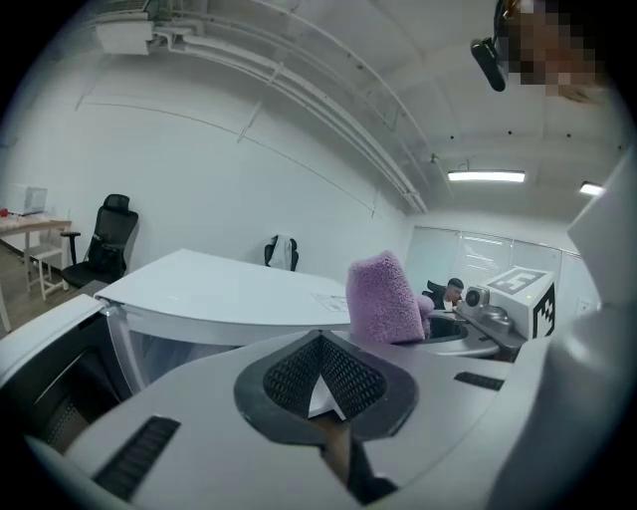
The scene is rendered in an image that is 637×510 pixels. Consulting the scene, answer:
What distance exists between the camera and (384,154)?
1901 mm

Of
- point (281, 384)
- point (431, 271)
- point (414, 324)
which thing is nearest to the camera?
point (281, 384)

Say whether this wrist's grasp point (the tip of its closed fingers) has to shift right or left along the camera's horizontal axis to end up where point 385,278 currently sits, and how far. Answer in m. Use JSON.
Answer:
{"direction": "right", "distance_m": 0.039}

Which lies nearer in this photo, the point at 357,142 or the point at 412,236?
the point at 357,142

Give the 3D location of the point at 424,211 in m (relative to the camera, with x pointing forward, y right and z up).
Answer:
(3.072, 2.525, 1.097)

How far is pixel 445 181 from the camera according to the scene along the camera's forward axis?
2.298m

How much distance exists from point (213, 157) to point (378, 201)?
2.865 metres

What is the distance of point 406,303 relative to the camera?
3.76 inches

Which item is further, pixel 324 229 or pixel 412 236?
pixel 412 236

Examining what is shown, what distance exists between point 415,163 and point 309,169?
217.9cm

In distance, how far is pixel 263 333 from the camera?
136 mm

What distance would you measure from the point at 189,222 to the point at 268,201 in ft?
3.035

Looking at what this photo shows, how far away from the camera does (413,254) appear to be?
3.229m

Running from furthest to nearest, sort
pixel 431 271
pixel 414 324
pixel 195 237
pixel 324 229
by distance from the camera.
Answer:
pixel 431 271, pixel 324 229, pixel 195 237, pixel 414 324

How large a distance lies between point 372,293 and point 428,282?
9.565 ft

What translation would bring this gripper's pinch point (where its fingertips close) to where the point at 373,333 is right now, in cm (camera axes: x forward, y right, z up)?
(-0.5, 3.4, -0.5)

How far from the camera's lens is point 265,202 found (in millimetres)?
1714

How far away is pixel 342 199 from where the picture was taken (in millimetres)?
2359

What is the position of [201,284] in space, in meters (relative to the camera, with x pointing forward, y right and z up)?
(0.169, -0.154, -0.035)

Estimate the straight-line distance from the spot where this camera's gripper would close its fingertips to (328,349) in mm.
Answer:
18

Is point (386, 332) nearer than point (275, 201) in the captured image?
Yes

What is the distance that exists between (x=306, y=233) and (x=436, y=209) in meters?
3.151

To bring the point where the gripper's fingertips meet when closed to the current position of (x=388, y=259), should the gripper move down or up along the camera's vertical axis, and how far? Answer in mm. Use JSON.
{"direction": "up", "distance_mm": 52}

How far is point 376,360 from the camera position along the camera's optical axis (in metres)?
0.066

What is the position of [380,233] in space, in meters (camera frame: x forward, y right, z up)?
(3.047, 1.326, 0.514)

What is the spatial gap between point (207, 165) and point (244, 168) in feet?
1.364

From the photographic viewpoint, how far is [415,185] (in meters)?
2.941
